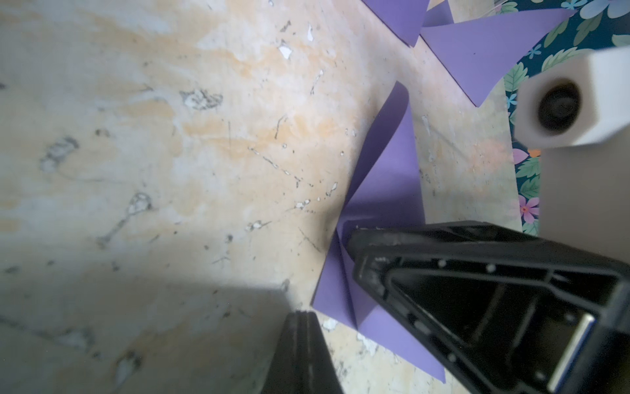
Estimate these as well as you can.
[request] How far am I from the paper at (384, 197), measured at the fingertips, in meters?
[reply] 0.074
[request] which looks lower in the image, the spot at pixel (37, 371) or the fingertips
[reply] the spot at pixel (37, 371)
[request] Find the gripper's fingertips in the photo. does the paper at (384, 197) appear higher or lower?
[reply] higher
